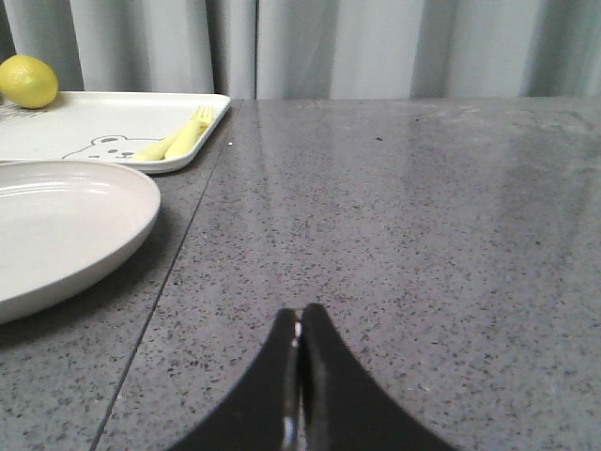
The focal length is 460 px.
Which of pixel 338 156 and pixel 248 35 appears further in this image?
pixel 248 35

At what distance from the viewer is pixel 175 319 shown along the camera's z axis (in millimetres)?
243

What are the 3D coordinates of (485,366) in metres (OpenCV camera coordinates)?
(0.086, 0.070, 0.214)

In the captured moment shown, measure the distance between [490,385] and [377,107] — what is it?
501 millimetres

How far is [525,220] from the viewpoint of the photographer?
344 mm

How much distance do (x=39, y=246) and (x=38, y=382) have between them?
129 millimetres

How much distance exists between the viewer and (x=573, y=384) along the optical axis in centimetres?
20.4

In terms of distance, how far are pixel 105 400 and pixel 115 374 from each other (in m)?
0.014

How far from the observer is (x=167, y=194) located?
0.387 meters

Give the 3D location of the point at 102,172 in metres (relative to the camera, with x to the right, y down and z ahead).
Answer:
(-0.153, -0.033, 0.366)

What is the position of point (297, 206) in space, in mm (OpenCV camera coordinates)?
(0, -7, 365)

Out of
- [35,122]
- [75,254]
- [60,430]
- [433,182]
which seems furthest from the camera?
[35,122]

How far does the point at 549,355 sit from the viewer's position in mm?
220

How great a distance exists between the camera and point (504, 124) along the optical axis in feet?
1.884

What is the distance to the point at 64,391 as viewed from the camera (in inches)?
7.90

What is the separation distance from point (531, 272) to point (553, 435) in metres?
0.120

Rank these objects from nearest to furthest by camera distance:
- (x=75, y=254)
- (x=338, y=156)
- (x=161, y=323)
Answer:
1. (x=161, y=323)
2. (x=75, y=254)
3. (x=338, y=156)

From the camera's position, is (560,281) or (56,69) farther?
(56,69)

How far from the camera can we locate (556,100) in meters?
0.688

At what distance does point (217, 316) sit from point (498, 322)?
14.6 centimetres

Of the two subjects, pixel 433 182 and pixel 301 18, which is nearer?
pixel 433 182

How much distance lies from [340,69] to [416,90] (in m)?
0.121

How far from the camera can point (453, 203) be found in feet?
1.216
